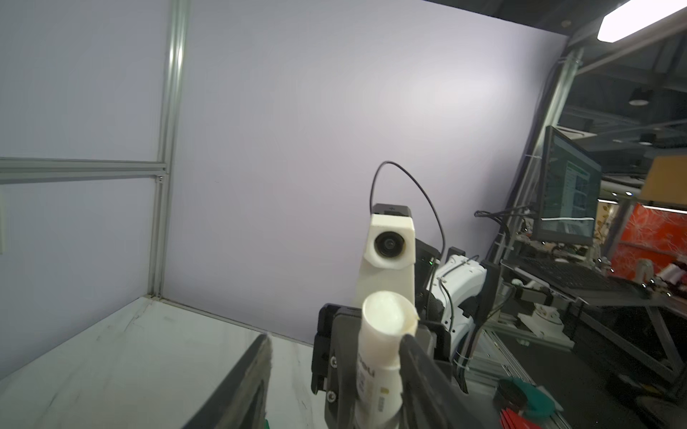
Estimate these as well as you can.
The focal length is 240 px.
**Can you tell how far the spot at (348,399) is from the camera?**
130mm

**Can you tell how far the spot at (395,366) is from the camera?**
107mm

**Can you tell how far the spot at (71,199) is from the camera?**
528mm

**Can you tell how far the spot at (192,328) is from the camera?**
688mm

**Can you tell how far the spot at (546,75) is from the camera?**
619mm

